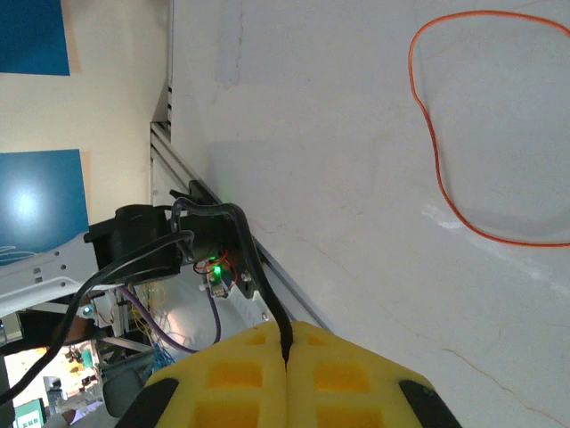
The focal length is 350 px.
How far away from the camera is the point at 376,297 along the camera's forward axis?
263 mm

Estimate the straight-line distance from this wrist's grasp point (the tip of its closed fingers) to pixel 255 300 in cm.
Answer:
34.2

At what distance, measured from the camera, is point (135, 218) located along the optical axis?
381mm

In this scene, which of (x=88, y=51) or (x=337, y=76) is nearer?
(x=337, y=76)

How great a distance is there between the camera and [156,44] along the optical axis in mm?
594

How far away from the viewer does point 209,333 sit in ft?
1.929

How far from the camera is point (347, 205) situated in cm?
27.2

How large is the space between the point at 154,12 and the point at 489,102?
57.2 centimetres

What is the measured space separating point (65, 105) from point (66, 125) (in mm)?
33

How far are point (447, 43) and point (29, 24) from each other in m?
0.566

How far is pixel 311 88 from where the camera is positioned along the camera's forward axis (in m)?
0.284

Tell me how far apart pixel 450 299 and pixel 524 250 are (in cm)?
5.5

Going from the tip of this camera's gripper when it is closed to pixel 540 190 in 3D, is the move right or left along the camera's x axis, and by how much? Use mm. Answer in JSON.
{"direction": "right", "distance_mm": 121}

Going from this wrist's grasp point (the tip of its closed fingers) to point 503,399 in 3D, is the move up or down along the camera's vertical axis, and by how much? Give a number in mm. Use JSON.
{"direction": "down", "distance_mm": 71}

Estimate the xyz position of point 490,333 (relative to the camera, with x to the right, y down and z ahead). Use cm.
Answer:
(11.7, 6.7, 19.6)

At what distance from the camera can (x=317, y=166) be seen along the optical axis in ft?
0.963

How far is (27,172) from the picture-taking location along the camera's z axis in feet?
1.900

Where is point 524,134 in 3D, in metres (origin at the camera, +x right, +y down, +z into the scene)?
(0.116, -0.038, 0.167)

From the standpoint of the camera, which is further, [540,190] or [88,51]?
[88,51]

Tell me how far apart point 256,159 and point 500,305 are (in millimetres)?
259

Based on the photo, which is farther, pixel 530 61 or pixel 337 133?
pixel 337 133

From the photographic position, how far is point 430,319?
8.93 inches

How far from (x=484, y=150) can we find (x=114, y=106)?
0.603 m

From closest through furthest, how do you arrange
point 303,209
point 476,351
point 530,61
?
point 530,61, point 476,351, point 303,209

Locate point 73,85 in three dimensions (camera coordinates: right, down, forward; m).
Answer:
(-0.336, -0.206, 0.555)

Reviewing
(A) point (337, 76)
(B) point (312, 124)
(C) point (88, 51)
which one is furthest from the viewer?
(C) point (88, 51)

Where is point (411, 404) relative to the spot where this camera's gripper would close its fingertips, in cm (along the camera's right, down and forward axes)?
(2.0, -0.3, -3.7)
